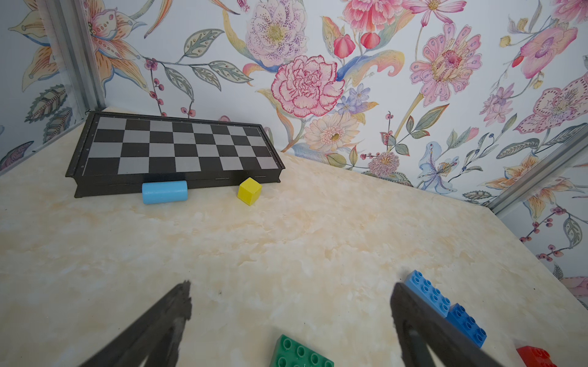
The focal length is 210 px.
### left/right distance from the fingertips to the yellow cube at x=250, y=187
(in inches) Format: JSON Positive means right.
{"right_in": -2.8}

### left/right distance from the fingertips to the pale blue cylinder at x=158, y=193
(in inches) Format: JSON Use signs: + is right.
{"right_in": -7.5}

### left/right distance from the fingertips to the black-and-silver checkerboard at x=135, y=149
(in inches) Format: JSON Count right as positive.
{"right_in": -9.6}

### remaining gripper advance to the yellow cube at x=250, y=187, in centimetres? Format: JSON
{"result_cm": 24.7}

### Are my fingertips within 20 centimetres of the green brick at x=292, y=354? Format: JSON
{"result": true}

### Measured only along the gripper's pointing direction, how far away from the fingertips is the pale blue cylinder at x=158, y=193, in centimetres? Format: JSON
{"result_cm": 19.4}

